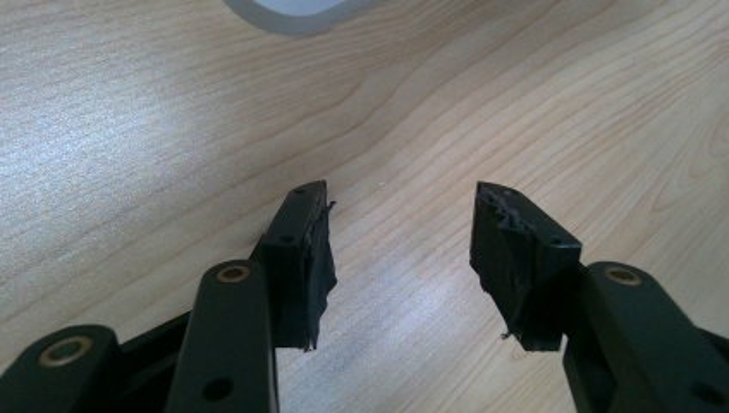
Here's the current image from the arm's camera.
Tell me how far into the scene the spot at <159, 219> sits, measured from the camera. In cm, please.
Roughly 10.3 cm.
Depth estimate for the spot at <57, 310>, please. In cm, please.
Roughly 9.3 cm.
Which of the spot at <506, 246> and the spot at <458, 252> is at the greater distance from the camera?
The spot at <458, 252>.
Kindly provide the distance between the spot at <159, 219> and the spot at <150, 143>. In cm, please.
Roughly 2.1 cm.
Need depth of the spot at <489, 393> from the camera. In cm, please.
Roughly 15.3 cm.
